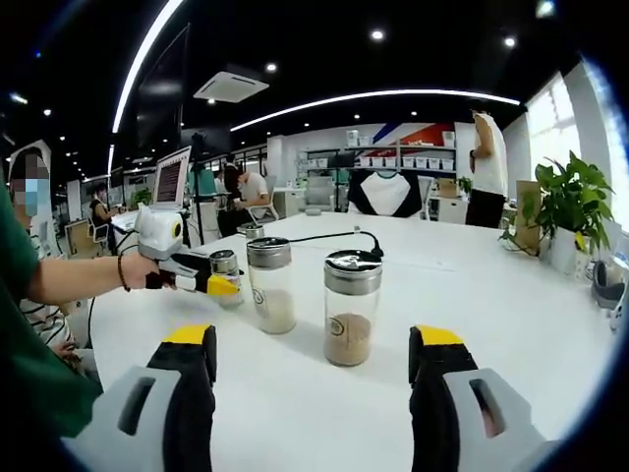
How much deeper does the spot at (375, 162) sit in the image than the spot at (323, 331)? Roughly is fine. Don't use digits.

four hundred fifty-three centimetres

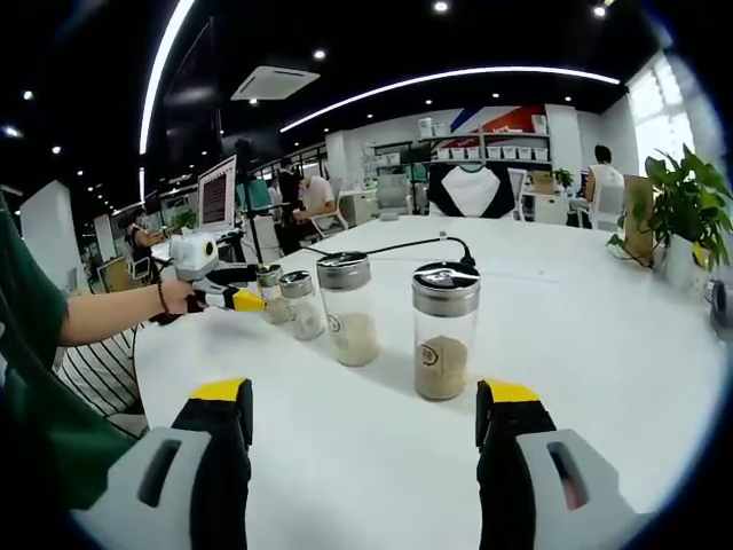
How much deeper does the spot at (348, 248) sit in the image than the tall bottle near (444, 347)? Roughly is fine. Don't use digits.

fifty-five centimetres

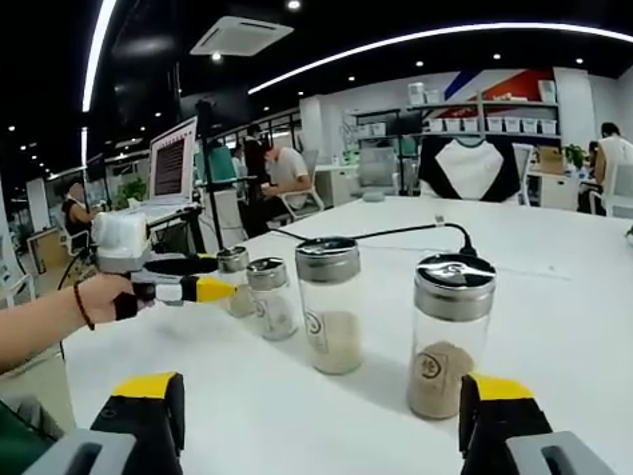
How much deeper does the spot at (399, 188) sit in the image than the spot at (298, 471)? Roughly is fine. Don't use digits.

two hundred ninety-nine centimetres

